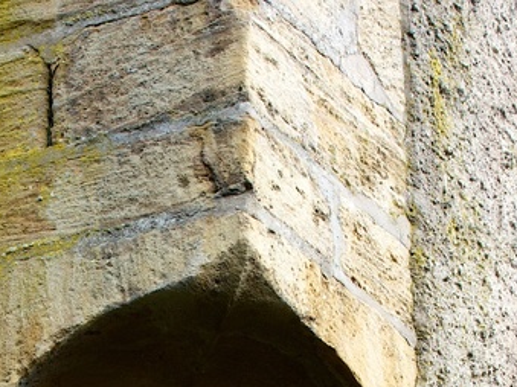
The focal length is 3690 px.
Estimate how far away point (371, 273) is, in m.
8.272
